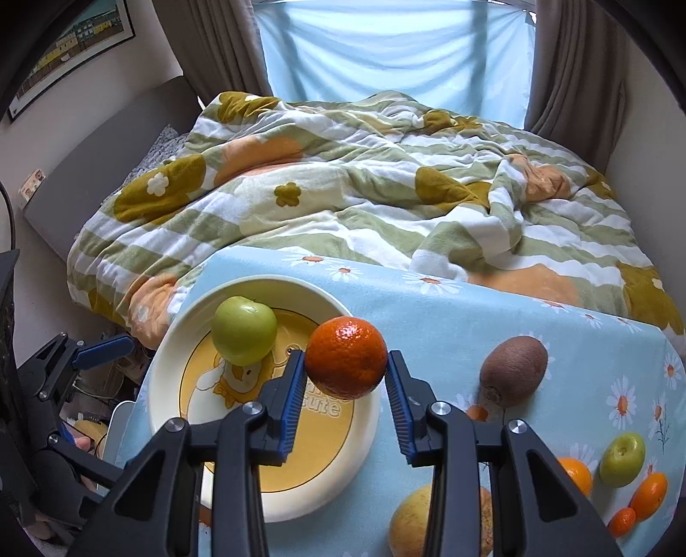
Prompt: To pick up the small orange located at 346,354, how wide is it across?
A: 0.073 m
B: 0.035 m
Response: B

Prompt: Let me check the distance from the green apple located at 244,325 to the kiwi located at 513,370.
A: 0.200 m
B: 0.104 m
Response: A

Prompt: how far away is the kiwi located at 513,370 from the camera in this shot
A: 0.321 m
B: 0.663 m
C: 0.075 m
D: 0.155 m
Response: D

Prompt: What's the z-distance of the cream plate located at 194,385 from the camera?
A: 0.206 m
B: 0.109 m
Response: A

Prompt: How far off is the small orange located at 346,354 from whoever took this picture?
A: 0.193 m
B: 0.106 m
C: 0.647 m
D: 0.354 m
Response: B

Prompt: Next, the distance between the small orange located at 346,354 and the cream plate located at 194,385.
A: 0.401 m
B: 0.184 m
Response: B

